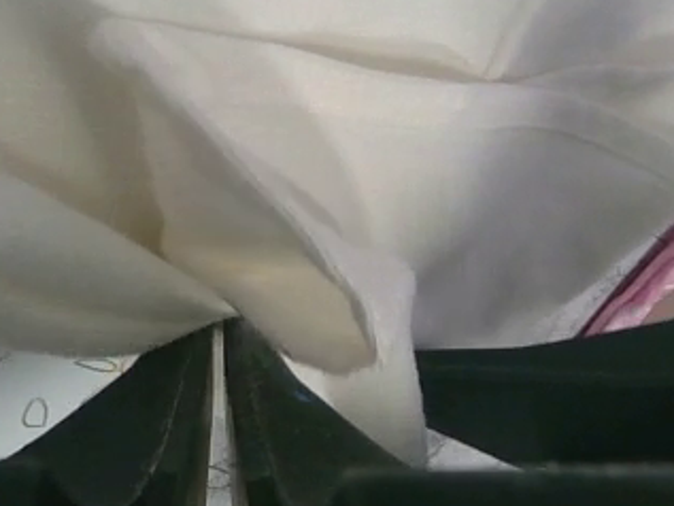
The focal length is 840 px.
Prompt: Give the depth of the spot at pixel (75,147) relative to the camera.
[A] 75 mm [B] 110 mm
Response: B

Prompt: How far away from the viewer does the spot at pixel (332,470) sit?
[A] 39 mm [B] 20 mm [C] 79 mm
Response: C

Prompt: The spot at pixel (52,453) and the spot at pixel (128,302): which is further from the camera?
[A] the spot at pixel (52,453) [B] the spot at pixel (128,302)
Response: B

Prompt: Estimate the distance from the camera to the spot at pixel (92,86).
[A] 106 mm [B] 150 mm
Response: A

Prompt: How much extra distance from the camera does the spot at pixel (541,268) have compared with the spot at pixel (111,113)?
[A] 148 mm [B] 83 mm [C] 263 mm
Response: A

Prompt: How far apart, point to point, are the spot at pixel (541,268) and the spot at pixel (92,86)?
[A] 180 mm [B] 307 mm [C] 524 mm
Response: A

